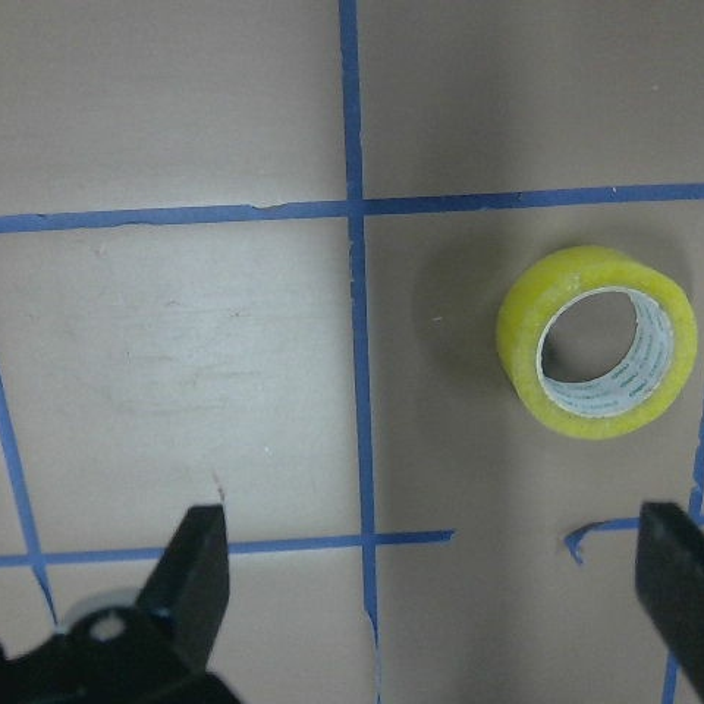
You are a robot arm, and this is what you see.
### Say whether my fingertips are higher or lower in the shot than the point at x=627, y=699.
higher

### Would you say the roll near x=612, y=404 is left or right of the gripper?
right

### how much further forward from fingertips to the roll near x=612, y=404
10 inches

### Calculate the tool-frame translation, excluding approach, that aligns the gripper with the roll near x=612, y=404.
5 inches to the right, 2 inches down

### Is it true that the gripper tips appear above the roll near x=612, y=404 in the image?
no

